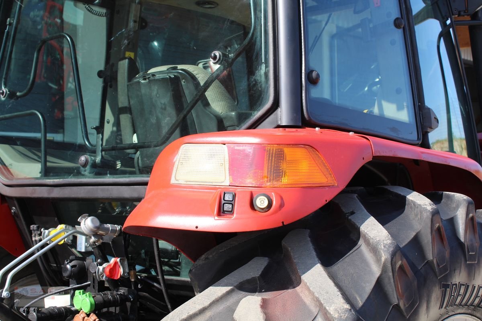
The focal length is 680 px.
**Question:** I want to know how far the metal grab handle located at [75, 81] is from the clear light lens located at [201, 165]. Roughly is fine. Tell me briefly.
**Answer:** Roughly 0.6 m in a straight line.

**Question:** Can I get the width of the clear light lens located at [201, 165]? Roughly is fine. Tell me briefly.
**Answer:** Just about 0.1 m.

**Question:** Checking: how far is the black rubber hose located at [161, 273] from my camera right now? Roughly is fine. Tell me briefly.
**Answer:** Roughly 1.3 m from the viewpoint.

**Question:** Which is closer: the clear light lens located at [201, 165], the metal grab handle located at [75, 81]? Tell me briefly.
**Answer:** The clear light lens, it seems.

